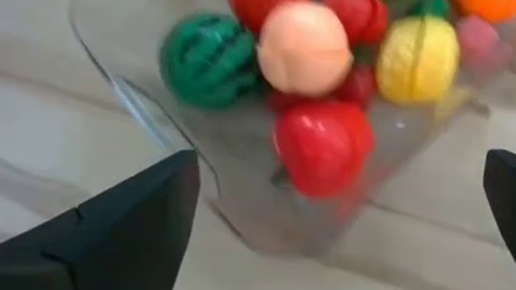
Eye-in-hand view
Question: Is the peach-coloured ball at x=305, y=51 wider than 0.023m in width? Answer yes or no.
Answer: Yes

Question: Getting the peach-coloured ball at x=305, y=51 to the produce at x=210, y=68 means moving it which way on screen, right or left?
Answer: Left

